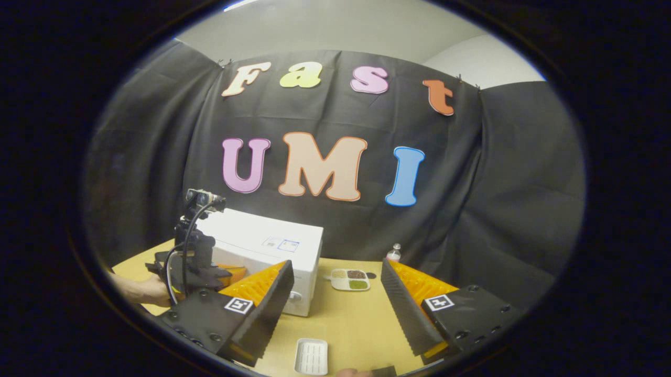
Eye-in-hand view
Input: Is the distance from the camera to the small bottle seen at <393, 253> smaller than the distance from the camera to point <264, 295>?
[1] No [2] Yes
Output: 1
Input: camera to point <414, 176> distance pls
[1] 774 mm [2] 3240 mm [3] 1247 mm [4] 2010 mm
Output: 1
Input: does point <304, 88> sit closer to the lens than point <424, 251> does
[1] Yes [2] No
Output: 1
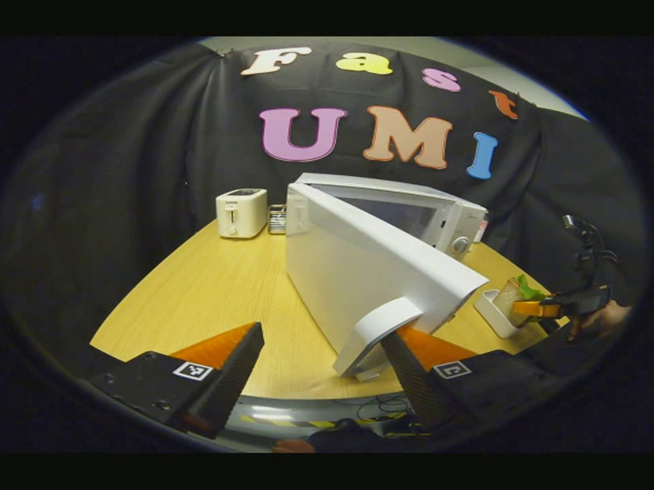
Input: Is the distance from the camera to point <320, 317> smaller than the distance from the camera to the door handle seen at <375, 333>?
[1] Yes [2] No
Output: 2
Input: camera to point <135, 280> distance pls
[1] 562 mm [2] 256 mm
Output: 1
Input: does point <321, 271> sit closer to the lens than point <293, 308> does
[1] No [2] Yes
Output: 2
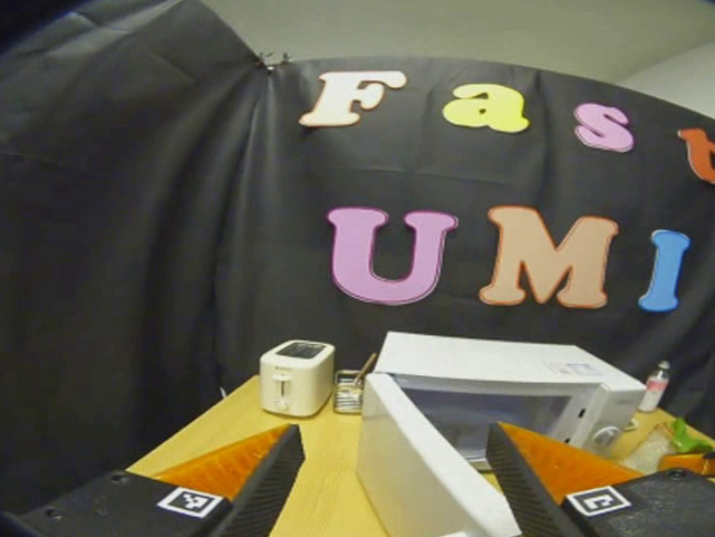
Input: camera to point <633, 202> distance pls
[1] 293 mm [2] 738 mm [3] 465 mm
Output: 2
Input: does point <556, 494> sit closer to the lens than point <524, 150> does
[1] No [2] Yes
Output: 2
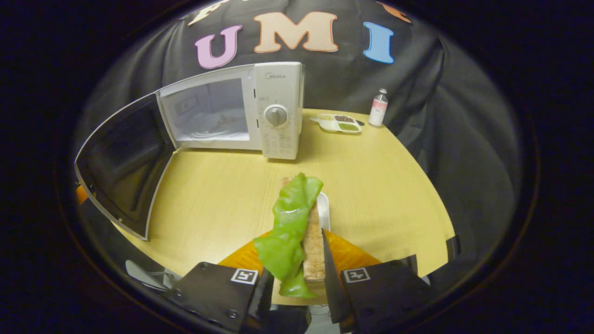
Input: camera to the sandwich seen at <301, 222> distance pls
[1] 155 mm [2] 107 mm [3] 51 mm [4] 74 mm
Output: 2
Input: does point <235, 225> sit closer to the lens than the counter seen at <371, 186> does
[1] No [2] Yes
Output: 2
